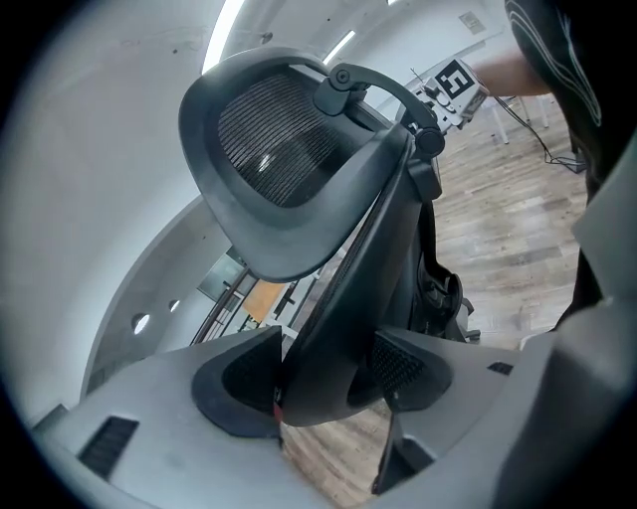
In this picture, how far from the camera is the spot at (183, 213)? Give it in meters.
about 1.759 m

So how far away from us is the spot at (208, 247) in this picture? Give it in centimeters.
about 634.3 cm

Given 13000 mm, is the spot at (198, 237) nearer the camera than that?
yes

